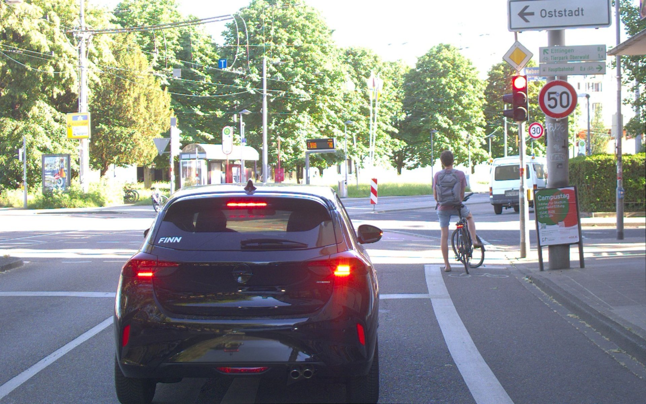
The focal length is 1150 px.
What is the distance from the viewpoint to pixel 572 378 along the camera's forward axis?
864cm

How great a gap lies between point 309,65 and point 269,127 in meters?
5.00

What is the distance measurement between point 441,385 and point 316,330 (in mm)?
1812

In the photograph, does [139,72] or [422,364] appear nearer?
[422,364]

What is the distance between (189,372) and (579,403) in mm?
2739

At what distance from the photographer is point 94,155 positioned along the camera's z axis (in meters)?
55.8

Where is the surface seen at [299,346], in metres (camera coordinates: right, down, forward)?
(-0.13, 0.90, 7.04)

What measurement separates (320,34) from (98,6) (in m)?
17.0

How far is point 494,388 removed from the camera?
27.2ft

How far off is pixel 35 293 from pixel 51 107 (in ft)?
156

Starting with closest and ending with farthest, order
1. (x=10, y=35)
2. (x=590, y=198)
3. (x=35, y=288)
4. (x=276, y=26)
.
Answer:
(x=35, y=288), (x=590, y=198), (x=10, y=35), (x=276, y=26)

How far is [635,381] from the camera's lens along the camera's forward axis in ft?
28.0

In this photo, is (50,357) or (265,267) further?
(50,357)

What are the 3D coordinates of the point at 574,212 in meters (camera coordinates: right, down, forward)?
(8.40, 0.48, 38.16)

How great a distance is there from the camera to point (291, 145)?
76502 mm

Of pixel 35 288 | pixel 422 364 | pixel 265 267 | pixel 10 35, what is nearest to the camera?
pixel 265 267

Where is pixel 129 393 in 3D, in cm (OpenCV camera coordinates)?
(-119, 121, 718)

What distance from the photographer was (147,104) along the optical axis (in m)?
62.5

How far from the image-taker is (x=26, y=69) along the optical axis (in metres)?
58.5

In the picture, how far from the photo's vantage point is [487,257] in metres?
21.2

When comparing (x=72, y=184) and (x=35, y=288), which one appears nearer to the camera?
(x=35, y=288)

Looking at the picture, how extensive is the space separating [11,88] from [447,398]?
56.1 meters

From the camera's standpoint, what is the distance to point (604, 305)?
1232cm
